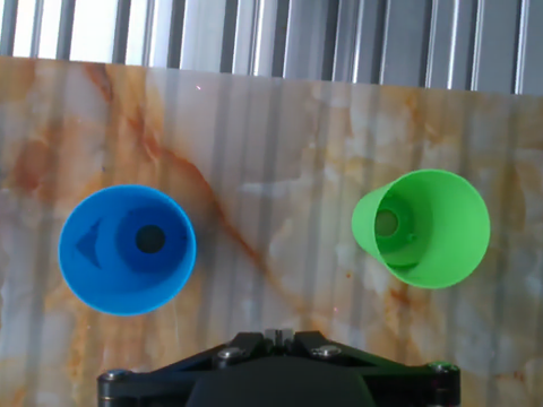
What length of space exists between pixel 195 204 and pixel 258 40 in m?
0.137

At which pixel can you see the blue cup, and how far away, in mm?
(128,249), 384 mm

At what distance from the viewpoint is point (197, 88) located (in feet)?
1.289

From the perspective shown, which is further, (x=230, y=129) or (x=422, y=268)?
(x=230, y=129)

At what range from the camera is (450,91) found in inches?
16.27

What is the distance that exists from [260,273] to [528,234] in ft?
0.737

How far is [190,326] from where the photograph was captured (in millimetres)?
391

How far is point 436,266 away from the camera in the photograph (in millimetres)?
350

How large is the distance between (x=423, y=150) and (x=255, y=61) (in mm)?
153

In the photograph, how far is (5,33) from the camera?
0.380 m

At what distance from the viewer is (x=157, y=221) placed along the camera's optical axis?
386 mm

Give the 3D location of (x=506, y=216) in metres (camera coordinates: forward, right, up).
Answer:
(0.417, 0.194, -0.011)

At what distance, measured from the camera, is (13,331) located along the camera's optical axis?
1.244 ft

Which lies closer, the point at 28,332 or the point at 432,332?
the point at 28,332

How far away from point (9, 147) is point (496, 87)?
382 millimetres

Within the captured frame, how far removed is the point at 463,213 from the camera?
1.111 ft

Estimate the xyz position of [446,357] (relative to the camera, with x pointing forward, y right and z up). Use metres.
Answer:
(0.411, 0.141, -0.125)
